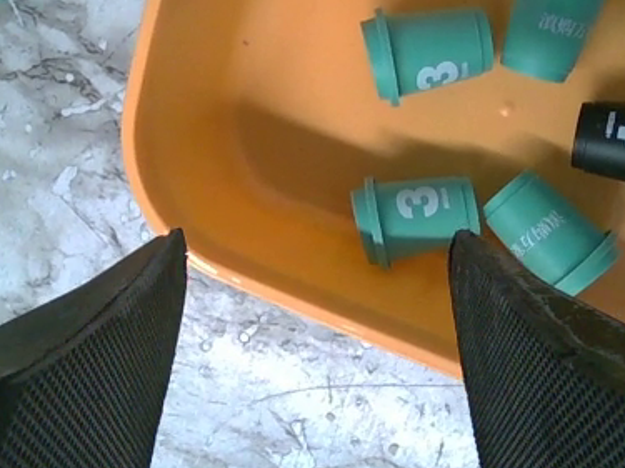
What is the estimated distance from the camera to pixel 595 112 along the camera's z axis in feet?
0.706

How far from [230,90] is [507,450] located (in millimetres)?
200

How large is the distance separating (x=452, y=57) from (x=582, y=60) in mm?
51

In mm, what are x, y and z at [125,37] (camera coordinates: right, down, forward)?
(-84, -89, 289)

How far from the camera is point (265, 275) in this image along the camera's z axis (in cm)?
22.5

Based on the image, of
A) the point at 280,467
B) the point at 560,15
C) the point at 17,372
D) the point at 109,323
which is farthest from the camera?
the point at 280,467

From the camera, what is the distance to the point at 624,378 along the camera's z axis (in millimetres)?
71

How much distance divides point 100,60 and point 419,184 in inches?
6.26

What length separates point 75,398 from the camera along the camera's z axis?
0.294 feet

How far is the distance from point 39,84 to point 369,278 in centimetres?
18.6

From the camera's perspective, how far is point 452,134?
25.3cm

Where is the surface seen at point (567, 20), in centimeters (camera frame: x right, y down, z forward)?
(8.4, -7.0, 20.8)

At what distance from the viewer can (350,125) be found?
26.4 cm

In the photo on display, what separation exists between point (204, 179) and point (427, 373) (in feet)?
0.407

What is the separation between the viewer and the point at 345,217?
273mm

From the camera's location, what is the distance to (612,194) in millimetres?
241

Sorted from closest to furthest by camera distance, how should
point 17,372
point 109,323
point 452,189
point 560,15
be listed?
point 17,372 < point 109,323 < point 560,15 < point 452,189

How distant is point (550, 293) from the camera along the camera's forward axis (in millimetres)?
104

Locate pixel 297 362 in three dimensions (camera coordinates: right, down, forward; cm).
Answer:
(-0.7, 5.7, 29.9)

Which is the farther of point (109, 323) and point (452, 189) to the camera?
point (452, 189)

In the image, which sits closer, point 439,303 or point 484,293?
point 484,293

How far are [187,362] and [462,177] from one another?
0.510 feet

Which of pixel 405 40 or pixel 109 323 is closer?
pixel 109 323
